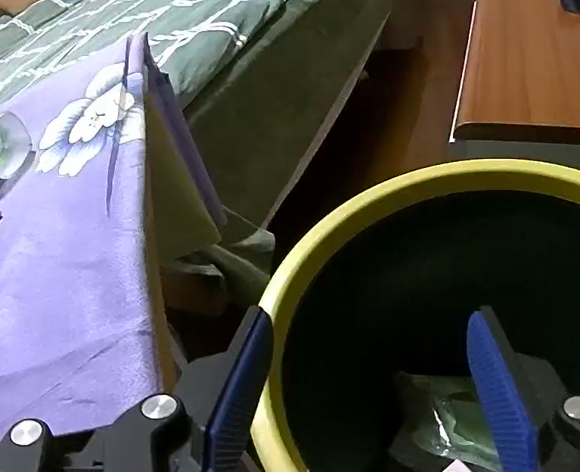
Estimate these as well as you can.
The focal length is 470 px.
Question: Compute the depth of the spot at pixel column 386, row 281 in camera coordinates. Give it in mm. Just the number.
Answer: 289

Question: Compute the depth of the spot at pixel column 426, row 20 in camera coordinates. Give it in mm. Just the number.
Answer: 2137

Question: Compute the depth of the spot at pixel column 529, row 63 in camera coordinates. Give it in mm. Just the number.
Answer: 551

